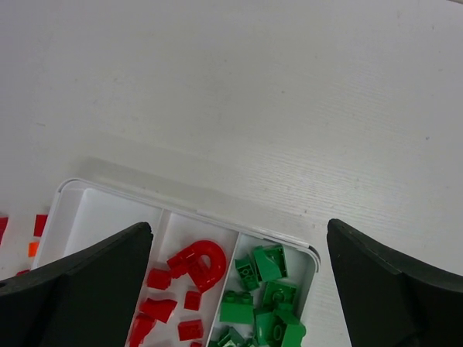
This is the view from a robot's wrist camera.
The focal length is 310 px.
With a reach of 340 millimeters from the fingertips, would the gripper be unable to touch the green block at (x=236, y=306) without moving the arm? Nope
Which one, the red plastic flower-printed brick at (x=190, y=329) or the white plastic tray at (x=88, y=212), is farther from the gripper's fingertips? The white plastic tray
